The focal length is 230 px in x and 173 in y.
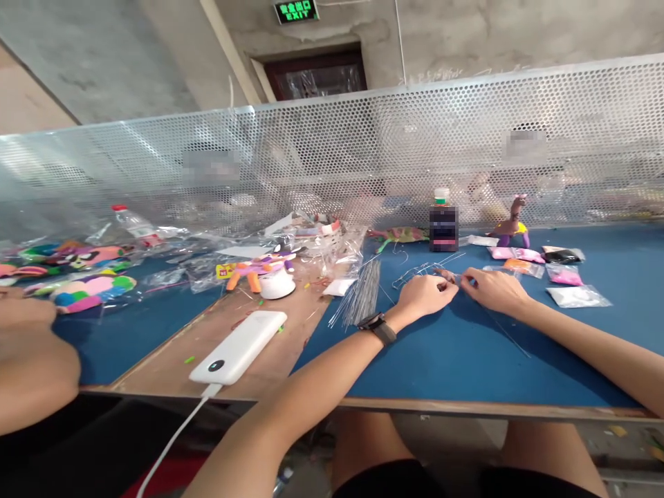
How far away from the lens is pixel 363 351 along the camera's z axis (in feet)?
1.02

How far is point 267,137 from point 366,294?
24.08 inches

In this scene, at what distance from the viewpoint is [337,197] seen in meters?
0.73

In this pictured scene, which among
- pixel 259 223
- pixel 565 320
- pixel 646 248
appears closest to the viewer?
pixel 565 320

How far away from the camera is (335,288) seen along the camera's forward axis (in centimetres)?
50.7

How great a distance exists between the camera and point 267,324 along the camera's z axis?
465 mm

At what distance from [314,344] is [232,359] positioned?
4.70 inches

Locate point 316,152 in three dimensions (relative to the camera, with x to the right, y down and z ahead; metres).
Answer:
(-0.034, -0.355, 0.667)

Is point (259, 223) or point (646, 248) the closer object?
point (646, 248)

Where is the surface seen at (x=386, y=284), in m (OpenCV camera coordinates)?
(0.124, 0.109, 0.503)

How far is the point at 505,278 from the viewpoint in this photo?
0.32m

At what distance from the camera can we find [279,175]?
29.65 inches

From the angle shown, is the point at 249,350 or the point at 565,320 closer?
the point at 565,320

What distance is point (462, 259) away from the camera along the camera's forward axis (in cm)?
50.5

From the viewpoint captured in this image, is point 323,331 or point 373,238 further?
point 373,238

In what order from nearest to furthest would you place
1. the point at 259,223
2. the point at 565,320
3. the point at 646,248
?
the point at 565,320, the point at 646,248, the point at 259,223

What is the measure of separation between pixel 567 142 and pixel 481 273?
1.679ft

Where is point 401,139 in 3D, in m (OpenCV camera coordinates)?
(0.178, -0.375, 0.552)

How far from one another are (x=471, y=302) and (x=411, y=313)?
5.10 inches

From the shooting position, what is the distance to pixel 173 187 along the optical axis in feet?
4.60

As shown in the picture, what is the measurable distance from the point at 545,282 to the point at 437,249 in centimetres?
26.4

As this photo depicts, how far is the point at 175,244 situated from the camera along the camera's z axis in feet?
3.42

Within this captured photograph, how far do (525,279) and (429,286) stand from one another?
240 mm
